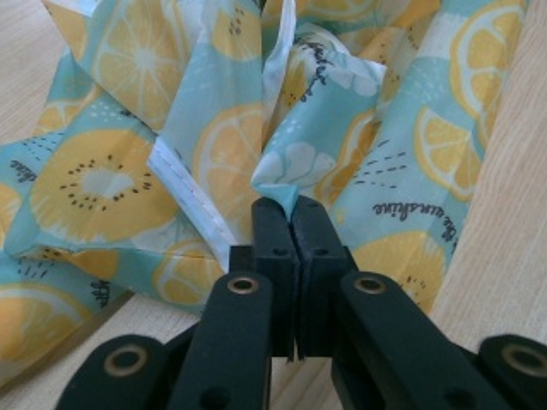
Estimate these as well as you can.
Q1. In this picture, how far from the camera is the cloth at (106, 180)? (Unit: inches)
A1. 4.9 inches

